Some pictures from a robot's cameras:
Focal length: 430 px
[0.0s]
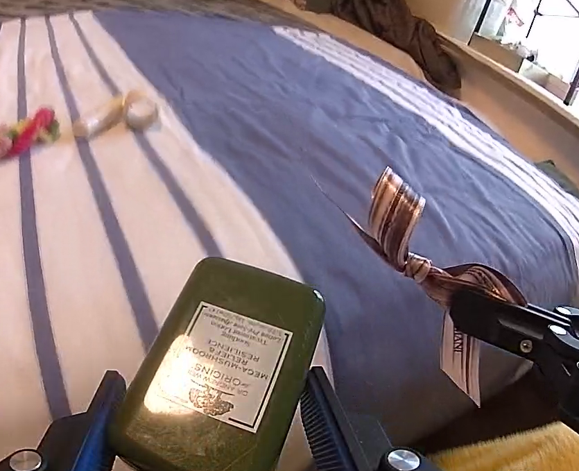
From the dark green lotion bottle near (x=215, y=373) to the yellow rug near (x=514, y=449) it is 42 cm.
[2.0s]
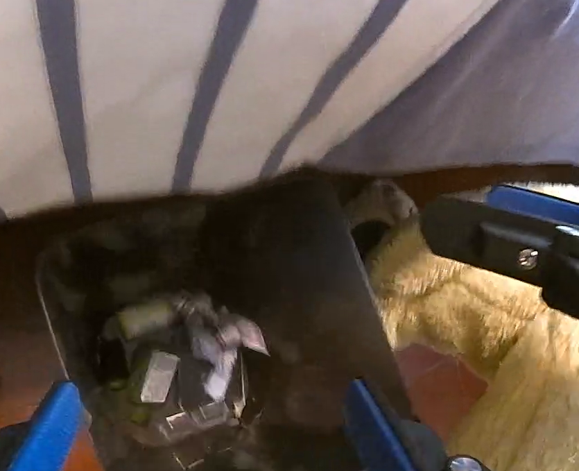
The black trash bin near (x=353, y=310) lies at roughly 29 cm from the camera.
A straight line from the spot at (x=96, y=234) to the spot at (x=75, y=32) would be 15 cm long.
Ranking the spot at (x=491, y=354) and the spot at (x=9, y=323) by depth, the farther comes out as the spot at (x=9, y=323).
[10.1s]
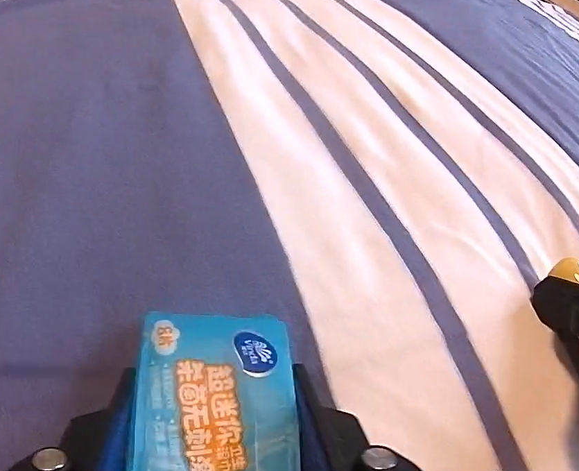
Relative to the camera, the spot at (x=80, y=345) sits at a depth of 12 cm.
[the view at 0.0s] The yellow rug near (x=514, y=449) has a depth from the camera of 37 cm.
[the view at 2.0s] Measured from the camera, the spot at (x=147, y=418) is 38 cm away.
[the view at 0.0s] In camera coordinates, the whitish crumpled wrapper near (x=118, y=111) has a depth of 37 cm.
